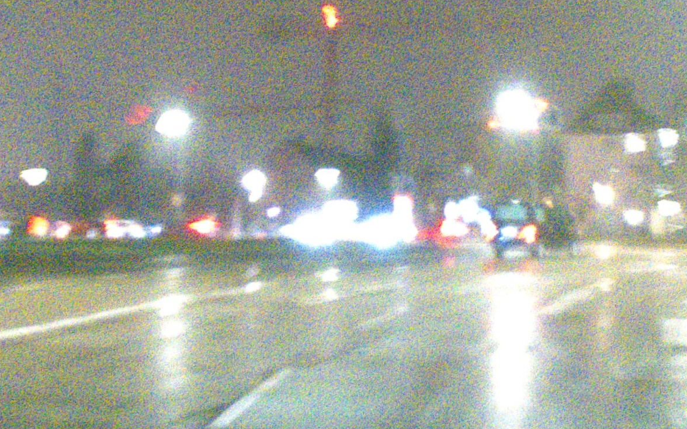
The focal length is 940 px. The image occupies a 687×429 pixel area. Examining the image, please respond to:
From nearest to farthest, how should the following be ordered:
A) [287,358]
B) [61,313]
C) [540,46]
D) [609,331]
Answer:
[287,358]
[609,331]
[61,313]
[540,46]

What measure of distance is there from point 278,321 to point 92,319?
8.76 ft

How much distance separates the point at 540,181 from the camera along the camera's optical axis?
149 ft

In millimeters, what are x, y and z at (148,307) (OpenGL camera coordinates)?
(-3036, -1392, -14986)

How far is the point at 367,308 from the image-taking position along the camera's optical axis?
15.3 meters

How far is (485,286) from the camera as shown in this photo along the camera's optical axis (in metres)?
19.5

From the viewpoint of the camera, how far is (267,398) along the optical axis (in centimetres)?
784

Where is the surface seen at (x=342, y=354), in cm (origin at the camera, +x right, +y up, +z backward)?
(-1, -147, -1036)

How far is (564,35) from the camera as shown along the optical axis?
44.5 metres

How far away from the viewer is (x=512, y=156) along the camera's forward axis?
149 ft

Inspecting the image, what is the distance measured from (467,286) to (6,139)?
15315mm

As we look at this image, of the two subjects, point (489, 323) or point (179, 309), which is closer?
point (489, 323)

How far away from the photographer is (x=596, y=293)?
59.8 ft

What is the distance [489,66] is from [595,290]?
2822 cm

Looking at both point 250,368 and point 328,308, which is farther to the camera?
point 328,308

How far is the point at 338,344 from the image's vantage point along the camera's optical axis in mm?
11175

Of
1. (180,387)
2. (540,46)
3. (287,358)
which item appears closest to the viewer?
(180,387)

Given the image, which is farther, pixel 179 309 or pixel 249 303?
pixel 249 303

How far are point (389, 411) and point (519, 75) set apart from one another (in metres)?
39.4

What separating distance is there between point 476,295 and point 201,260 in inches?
492

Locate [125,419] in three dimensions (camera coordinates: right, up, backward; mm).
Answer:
(-1596, -1437, -7067)

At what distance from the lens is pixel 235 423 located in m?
7.04

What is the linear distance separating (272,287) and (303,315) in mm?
4590
